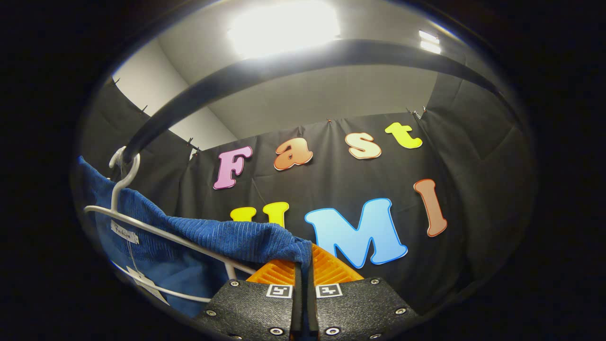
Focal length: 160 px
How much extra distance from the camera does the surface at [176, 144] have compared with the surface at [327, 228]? 13.8 inches
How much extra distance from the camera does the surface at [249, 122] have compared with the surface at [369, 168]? 60.7 inches
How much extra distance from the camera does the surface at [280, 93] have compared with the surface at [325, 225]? 49.5 inches
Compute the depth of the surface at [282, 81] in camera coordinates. 63.6 inches
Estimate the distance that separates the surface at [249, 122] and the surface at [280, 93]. 30.0 inches
